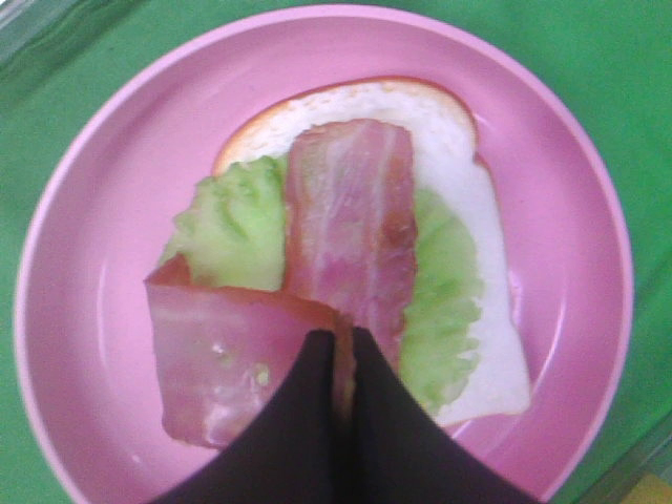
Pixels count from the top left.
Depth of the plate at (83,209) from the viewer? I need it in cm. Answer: 17.6cm
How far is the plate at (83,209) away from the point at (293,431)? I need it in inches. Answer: 5.1in
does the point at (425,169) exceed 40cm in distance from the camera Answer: No
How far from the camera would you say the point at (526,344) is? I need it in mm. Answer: 202mm
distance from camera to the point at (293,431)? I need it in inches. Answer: 3.1in
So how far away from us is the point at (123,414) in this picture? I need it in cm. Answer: 19.0cm
